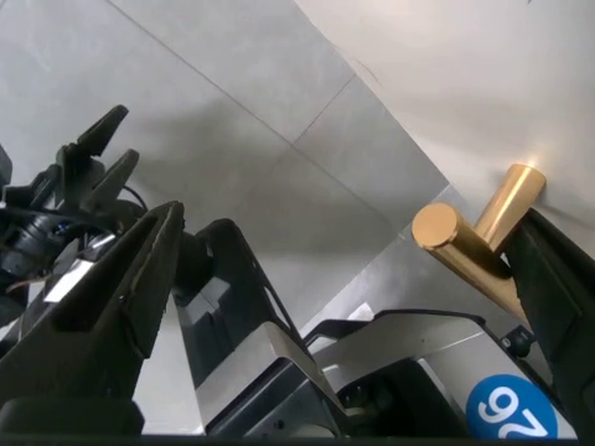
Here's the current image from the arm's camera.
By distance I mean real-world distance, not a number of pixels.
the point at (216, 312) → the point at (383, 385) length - 272 mm.
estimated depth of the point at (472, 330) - 518 mm.
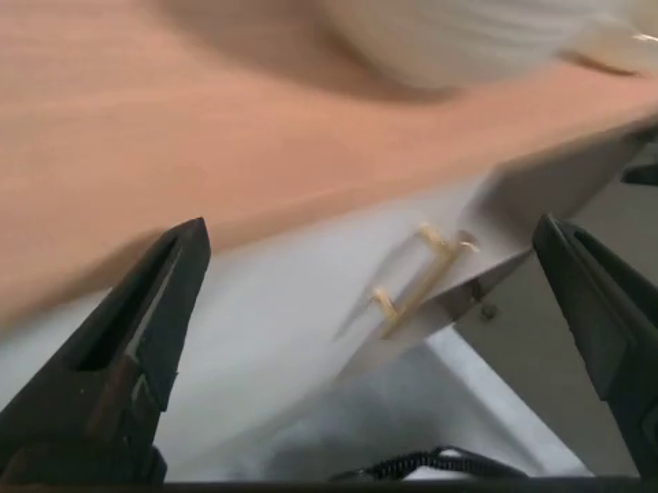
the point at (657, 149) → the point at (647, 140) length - 16 mm.
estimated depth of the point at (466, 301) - 886 mm.
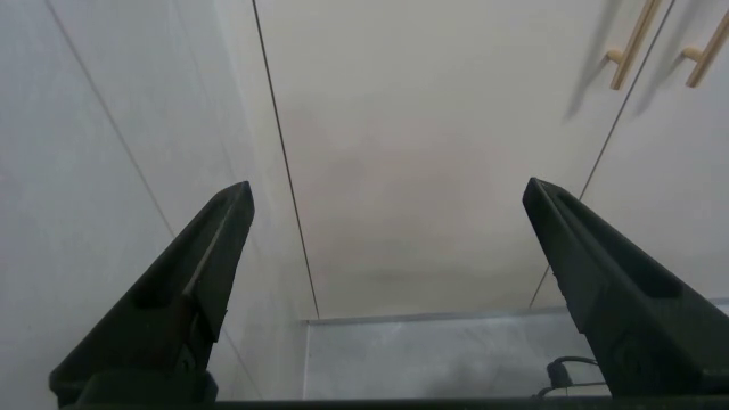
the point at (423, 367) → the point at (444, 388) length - 52 mm.
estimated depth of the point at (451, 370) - 690 mm.
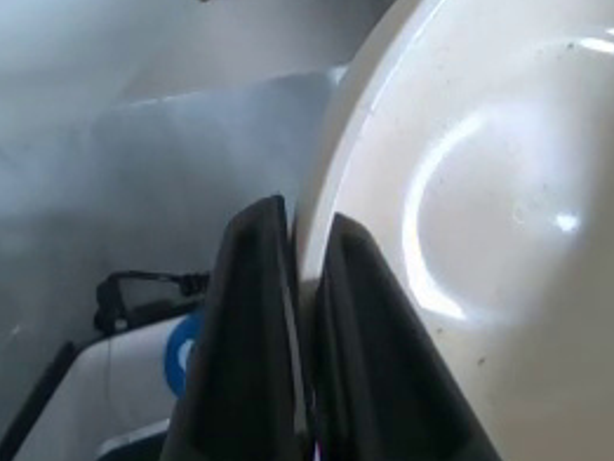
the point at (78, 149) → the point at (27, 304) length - 182 mm.
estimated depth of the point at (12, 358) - 810 mm.
